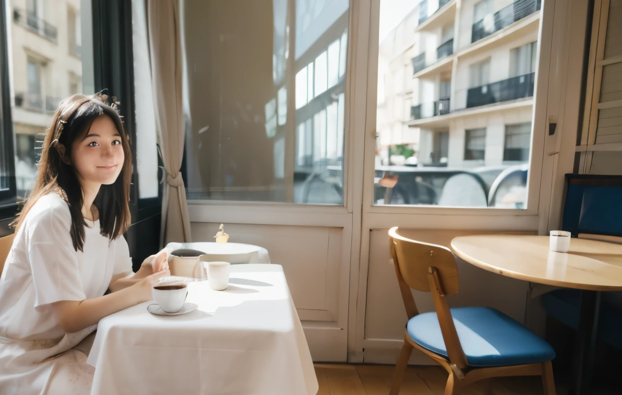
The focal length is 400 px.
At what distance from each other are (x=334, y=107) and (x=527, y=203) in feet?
3.97

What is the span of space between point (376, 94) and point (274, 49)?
2.07 feet

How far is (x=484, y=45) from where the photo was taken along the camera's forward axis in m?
2.25

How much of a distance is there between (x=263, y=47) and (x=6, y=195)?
4.92 ft

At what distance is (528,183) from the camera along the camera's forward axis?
230 centimetres

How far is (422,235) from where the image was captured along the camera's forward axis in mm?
2275

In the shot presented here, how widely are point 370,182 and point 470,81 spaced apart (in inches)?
31.0

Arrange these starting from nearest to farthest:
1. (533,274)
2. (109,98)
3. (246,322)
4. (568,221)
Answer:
(246,322) → (533,274) → (109,98) → (568,221)

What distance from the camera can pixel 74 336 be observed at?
1.04 m

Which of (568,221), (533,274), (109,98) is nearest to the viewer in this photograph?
(533,274)

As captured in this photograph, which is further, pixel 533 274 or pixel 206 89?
pixel 206 89

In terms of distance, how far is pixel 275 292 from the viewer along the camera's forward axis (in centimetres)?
110

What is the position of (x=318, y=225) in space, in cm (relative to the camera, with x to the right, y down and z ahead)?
(4, 16, 227)

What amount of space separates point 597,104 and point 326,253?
1.66m

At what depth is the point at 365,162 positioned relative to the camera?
7.40 ft

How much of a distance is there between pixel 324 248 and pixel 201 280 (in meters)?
1.15

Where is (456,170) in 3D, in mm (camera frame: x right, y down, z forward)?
(825, -153, 2330)

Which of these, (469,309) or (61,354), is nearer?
(61,354)

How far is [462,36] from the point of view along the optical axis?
89.1 inches

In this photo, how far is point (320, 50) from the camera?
2.26 metres

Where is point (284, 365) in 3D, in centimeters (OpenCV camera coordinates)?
(-6, 35, 83)

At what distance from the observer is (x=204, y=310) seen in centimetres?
95

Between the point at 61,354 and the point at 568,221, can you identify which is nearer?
the point at 61,354
